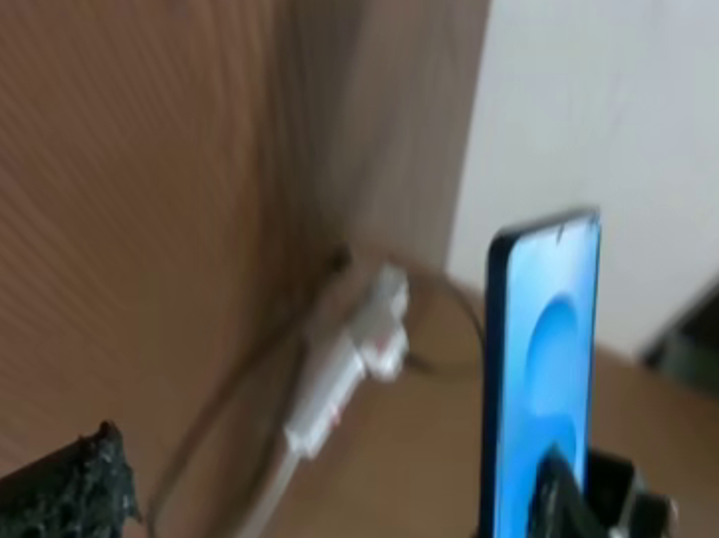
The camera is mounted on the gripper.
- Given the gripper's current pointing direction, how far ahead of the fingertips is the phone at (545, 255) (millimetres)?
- The remaining forward travel before the fingers are even with the phone at (545, 255) is 121 mm.
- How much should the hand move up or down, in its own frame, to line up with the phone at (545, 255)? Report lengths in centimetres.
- The TCP, moving up or down in the end effector's frame to center on the phone at (545, 255), needs to go 2.4 cm down.
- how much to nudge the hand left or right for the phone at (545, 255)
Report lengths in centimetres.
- The arm's lateral step to align the jaws with the phone at (545, 255) is 3.3 cm right.
